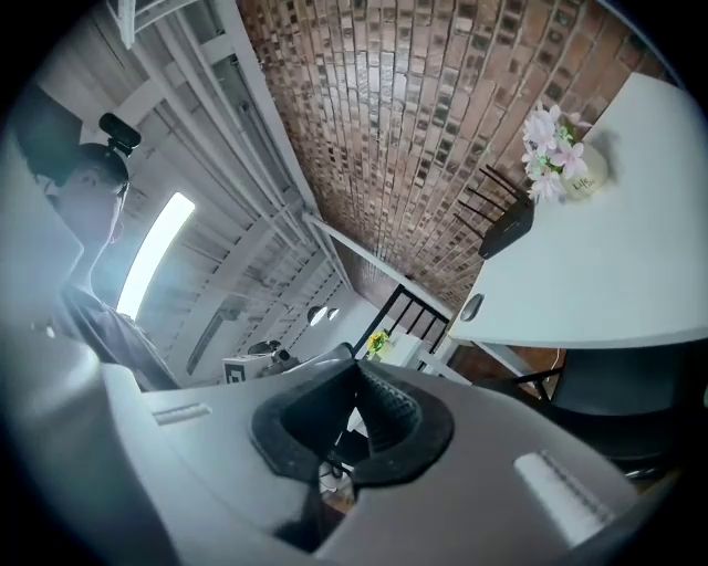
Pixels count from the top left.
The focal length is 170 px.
(1) Say the depth of the spot at pixel (x=268, y=149).
A. 237 centimeters
B. 156 centimeters
C. 102 centimeters
Solution: B
(2) Range to the spot at pixel (x=283, y=156)?
A. 140 centimeters
B. 200 centimeters
Solution: A
(3) Now find how far the spot at pixel (x=233, y=343) is from the spot at pixel (x=283, y=156).
A. 347 centimeters
B. 182 centimeters
C. 96 centimeters
Solution: A
(4) Compute the depth of the spot at pixel (x=496, y=250) in camera coordinates.
A. 33 centimeters
B. 77 centimeters
C. 50 centimeters
Solution: C
(5) What's the camera depth reading for the spot at pixel (x=291, y=132)?
A. 57 centimeters
B. 101 centimeters
C. 180 centimeters
Solution: B
